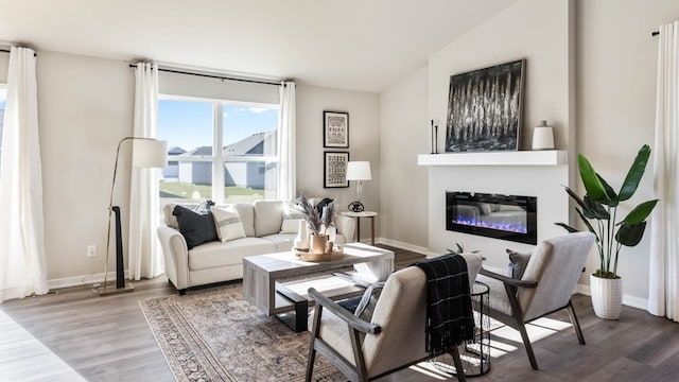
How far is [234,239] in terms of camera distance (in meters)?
4.73

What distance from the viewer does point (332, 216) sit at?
3.52 meters

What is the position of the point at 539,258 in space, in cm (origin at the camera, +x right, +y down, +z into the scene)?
(124, 42, 257)

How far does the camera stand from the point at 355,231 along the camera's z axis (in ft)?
21.7

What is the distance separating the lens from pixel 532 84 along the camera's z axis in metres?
4.42

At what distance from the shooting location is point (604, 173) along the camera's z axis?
4016 mm

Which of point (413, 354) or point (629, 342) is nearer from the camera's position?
point (413, 354)

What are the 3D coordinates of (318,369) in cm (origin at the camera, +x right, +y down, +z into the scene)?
(-13, 114, 262)

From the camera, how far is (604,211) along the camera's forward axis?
362 centimetres

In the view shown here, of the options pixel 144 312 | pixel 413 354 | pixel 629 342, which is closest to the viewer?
pixel 413 354

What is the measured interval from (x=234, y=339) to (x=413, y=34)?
3.90 m

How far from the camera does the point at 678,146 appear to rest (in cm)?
341

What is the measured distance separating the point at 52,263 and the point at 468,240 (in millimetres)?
4736

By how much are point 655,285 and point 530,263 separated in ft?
5.84

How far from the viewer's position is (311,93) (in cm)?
623

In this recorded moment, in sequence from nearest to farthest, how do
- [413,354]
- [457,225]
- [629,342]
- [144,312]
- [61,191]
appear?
[413,354] → [629,342] → [144,312] → [61,191] → [457,225]

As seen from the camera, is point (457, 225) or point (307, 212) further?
point (457, 225)

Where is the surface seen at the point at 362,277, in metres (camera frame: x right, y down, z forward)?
(0.22, 0.82, 3.91)

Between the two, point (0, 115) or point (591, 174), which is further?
point (0, 115)

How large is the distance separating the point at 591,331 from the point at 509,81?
266 centimetres

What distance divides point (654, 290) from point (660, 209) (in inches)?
27.5

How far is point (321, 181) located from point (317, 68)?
1.70 metres

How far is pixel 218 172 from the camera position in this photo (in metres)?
5.56
